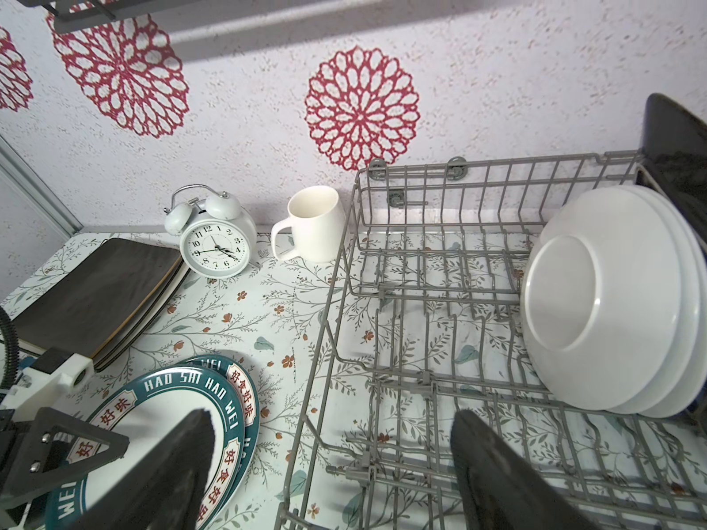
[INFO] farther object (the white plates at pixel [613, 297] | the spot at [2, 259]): The spot at [2, 259]
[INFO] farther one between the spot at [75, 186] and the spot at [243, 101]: The spot at [75, 186]
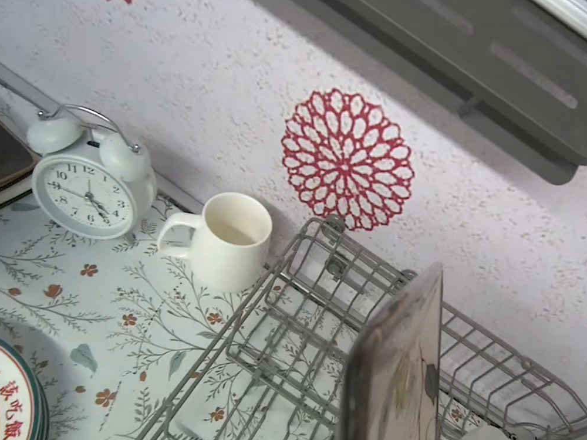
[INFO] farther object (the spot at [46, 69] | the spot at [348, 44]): The spot at [46, 69]
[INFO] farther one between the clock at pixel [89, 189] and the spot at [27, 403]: The clock at pixel [89, 189]
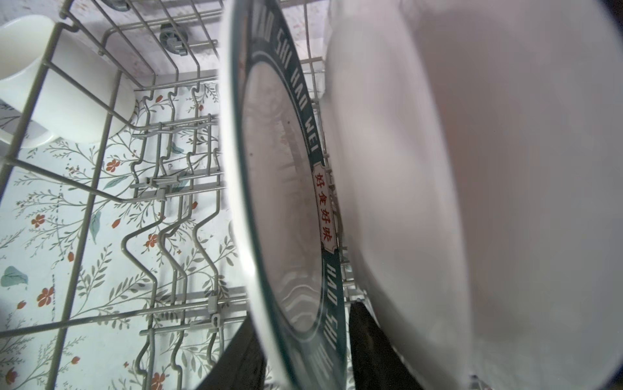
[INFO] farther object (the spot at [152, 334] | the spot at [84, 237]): The spot at [84, 237]
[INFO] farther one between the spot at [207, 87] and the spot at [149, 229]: The spot at [207, 87]
